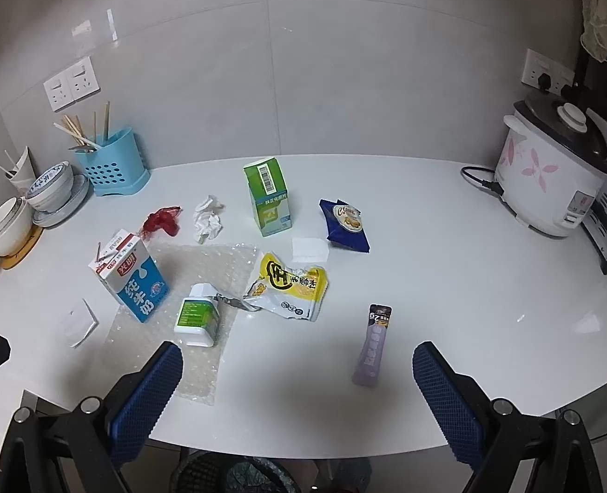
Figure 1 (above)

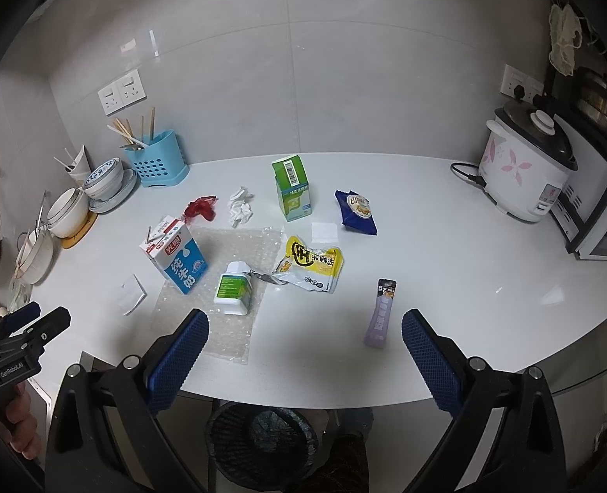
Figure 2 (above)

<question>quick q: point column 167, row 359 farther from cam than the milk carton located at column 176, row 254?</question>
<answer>No</answer>
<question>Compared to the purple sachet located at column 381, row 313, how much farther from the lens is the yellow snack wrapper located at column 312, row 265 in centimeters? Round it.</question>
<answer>5</answer>
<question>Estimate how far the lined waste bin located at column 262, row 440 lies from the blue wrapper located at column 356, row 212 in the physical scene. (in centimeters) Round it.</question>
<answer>79</answer>
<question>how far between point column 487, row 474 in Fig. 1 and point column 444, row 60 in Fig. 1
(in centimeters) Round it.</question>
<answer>60</answer>
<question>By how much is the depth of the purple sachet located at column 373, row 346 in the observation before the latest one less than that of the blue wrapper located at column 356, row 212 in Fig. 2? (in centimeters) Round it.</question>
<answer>8</answer>
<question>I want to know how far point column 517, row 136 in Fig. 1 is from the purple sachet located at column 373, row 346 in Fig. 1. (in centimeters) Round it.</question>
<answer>45</answer>
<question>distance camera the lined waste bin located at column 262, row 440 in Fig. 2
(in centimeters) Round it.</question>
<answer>62</answer>
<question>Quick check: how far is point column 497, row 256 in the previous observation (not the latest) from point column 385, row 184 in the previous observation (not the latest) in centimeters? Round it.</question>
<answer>25</answer>
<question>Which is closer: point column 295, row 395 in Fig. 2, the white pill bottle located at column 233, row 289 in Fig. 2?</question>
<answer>point column 295, row 395 in Fig. 2</answer>
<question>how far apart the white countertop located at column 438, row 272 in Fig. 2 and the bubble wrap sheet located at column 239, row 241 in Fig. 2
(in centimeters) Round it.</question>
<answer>34</answer>
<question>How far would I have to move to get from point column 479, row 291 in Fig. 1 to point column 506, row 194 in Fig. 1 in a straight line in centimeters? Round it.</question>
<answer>25</answer>
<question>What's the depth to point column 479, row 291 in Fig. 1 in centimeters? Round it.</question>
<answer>35</answer>
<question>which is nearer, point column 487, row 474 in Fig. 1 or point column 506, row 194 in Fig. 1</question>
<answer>point column 487, row 474 in Fig. 1</answer>
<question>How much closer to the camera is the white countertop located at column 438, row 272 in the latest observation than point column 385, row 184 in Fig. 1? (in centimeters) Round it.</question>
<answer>18</answer>
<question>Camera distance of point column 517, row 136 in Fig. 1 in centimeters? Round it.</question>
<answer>39</answer>
